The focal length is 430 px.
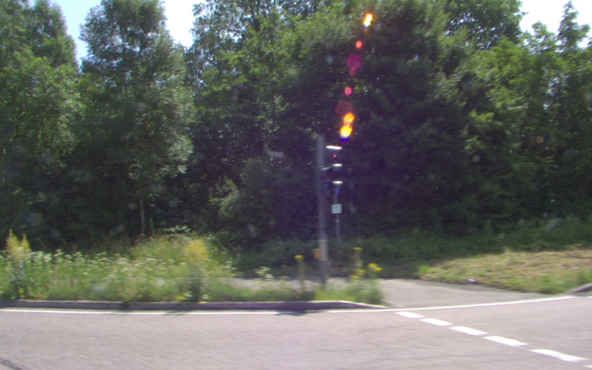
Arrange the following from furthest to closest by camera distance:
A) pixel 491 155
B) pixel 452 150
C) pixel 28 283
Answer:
pixel 491 155 > pixel 452 150 > pixel 28 283

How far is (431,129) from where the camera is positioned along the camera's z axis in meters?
15.5

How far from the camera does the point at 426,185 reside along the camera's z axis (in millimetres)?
16434

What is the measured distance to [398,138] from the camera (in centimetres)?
1654

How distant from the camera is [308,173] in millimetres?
18043

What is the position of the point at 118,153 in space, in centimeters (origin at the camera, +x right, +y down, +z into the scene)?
(-672, -112, 1676)

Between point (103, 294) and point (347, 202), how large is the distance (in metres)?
10.7

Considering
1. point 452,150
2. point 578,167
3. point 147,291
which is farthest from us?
point 578,167

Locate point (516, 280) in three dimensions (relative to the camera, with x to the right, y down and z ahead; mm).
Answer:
(5370, 2225, 10085)

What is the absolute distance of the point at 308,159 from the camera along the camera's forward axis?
19681 millimetres

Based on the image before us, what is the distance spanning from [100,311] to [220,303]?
2237 mm

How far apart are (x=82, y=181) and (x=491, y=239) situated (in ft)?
53.7

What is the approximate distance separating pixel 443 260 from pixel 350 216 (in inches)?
173

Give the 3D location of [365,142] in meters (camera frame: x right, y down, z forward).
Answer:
(2.76, -1.59, 16.93)

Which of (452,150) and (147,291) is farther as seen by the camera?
(452,150)

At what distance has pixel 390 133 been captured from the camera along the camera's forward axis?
707 inches

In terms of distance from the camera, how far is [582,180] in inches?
899

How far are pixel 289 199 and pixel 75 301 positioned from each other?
906 centimetres

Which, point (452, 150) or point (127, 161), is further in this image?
point (127, 161)

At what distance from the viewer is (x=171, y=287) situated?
8462mm

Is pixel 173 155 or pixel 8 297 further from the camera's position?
pixel 173 155

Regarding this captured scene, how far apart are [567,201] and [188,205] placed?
1879cm

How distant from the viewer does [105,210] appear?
736 inches
